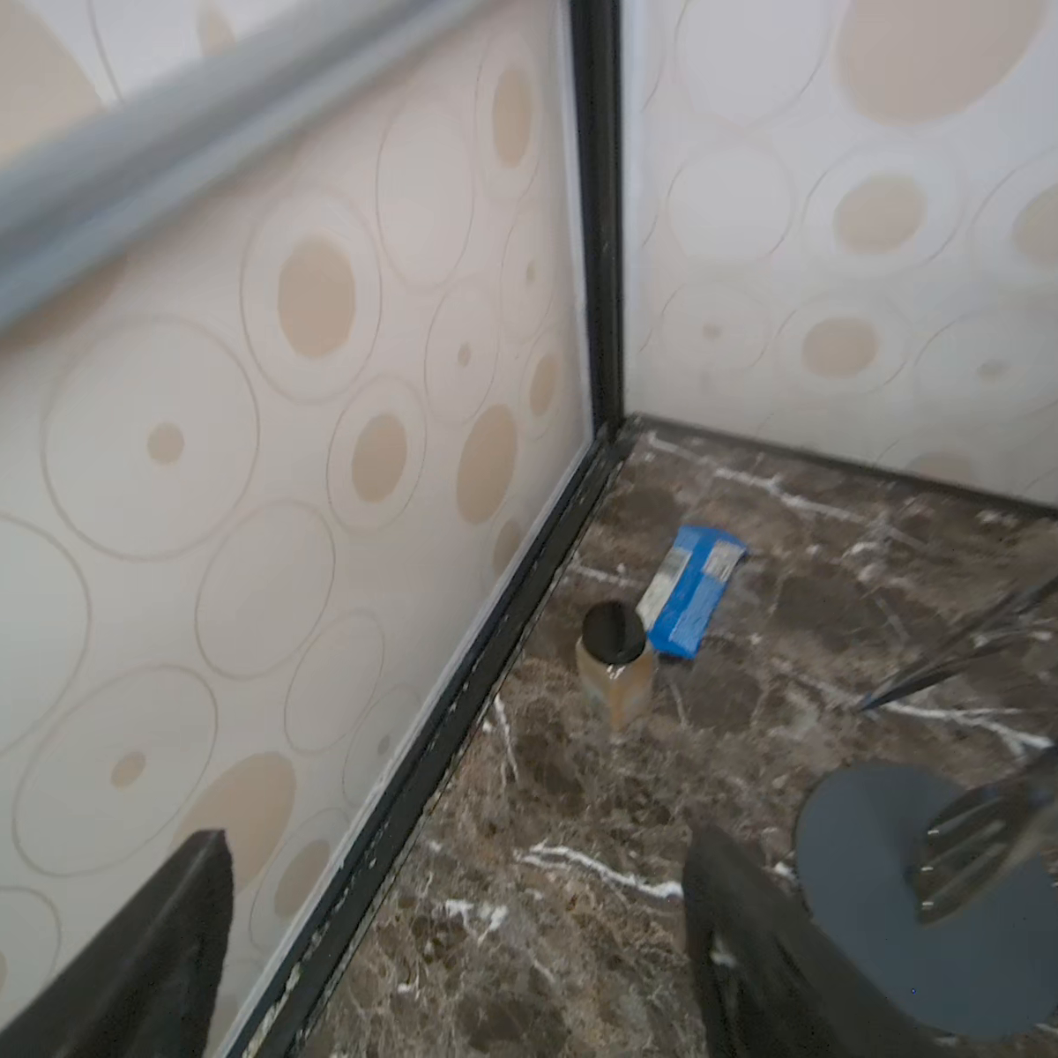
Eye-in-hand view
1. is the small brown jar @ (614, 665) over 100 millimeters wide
no
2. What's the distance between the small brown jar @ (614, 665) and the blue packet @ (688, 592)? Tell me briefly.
Looks like 148 millimeters.
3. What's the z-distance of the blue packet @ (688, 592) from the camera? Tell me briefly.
Approximately 510 millimeters.
